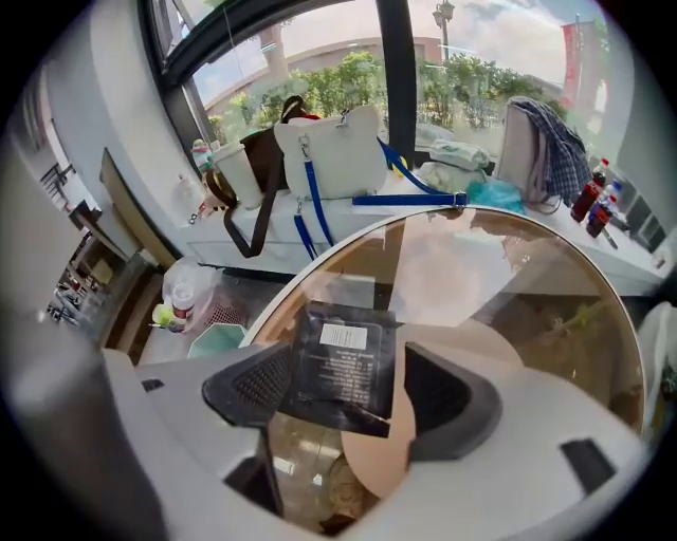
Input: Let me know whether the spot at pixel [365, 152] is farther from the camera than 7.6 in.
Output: yes
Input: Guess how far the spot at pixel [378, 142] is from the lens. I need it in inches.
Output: 9.9 in
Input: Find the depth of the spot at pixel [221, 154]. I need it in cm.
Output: 28.7 cm
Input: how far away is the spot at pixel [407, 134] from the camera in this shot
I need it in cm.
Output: 34.5 cm
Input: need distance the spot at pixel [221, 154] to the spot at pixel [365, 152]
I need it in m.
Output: 0.348 m
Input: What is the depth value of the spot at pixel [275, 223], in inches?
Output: 15.4 in
